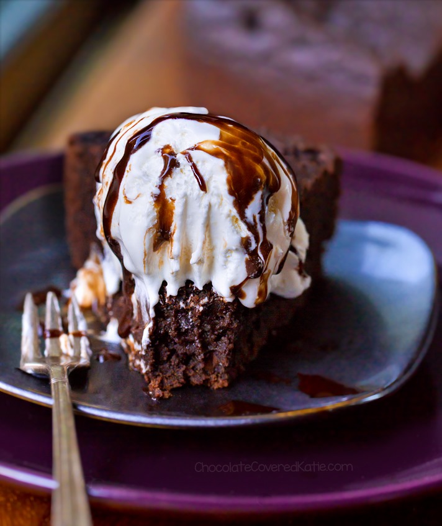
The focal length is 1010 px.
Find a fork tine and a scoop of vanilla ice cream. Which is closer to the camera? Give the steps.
Fork tine: pixel (30, 332), depth ≈ 31.1 cm
Scoop of vanilla ice cream: pixel (198, 209), depth ≈ 27.9 cm
Comparison: 27.9 < 31.1
Answer: scoop of vanilla ice cream
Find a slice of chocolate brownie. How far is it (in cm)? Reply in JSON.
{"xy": [193, 311], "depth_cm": 29.3}
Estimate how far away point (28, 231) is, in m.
0.379
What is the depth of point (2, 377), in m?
0.286
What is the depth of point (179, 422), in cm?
27.5
